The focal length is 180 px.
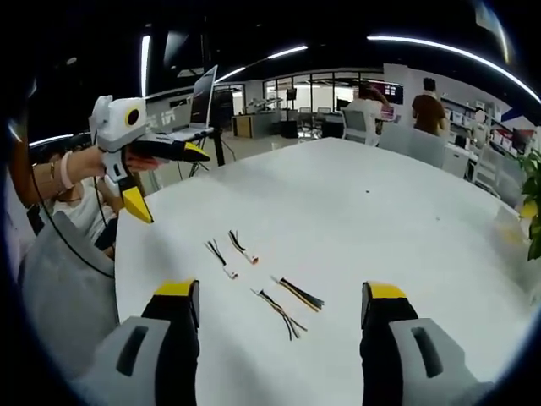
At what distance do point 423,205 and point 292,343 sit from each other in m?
0.456

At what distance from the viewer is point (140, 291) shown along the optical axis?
0.650 ft

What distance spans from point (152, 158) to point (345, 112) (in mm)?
2541

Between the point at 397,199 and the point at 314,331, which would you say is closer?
the point at 314,331

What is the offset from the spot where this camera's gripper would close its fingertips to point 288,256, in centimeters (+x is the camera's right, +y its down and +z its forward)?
(0.7, 2.4, 14.0)

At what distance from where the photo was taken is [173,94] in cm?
435.9

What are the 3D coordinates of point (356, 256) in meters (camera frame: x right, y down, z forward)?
(0.126, 0.081, 0.254)

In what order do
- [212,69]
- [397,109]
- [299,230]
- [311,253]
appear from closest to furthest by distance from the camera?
[311,253]
[299,230]
[212,69]
[397,109]

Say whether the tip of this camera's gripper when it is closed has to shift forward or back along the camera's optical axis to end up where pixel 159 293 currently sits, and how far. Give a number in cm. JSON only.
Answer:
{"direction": "back", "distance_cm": 5.2}

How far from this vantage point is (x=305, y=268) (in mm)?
245

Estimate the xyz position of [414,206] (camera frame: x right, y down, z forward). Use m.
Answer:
(0.351, 0.003, 0.354)

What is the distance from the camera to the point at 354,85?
13.959 feet

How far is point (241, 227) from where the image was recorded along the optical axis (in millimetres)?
333

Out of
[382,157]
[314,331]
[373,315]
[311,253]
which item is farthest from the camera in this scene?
[382,157]

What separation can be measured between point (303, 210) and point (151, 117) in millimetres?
6366

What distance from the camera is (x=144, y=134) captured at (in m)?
0.211

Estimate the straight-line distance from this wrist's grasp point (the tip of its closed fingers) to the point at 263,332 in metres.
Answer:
0.101

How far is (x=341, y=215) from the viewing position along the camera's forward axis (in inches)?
13.76

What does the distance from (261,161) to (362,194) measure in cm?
40.5

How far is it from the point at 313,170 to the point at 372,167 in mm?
238

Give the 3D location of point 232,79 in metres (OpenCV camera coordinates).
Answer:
(-1.593, -4.498, 5.091)

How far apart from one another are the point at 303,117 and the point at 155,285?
566.9 cm

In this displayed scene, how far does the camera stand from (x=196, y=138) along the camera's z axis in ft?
1.789

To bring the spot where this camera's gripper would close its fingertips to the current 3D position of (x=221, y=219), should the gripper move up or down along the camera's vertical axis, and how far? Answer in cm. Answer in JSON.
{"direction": "up", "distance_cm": 2.6}

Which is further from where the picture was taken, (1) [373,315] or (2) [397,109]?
(2) [397,109]

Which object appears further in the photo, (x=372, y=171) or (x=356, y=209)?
(x=372, y=171)

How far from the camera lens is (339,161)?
2.121ft
